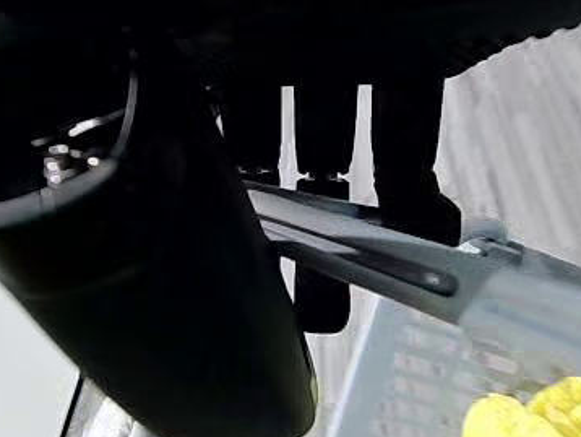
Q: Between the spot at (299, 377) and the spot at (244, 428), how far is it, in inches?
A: 0.5 in.
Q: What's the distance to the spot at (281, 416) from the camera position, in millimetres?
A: 85 mm.
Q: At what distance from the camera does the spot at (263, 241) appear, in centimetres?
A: 7.1 cm.
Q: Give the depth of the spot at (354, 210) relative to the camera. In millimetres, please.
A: 108 mm.
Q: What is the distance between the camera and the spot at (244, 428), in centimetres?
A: 8.2 cm.
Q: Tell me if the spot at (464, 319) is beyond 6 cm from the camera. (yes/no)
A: Yes.
